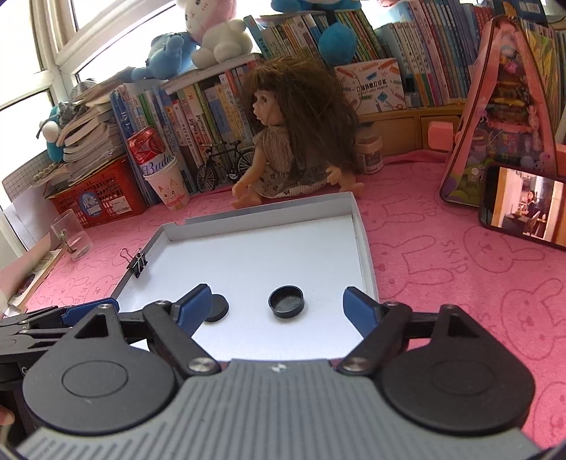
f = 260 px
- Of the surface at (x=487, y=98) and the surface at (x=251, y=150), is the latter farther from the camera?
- yes
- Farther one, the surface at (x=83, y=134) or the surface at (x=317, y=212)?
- the surface at (x=83, y=134)
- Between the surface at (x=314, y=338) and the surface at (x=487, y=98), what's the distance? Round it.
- 31 centimetres
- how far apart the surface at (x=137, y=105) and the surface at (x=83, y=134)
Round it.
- 16 centimetres
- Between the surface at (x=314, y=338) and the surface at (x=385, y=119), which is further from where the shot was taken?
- the surface at (x=385, y=119)
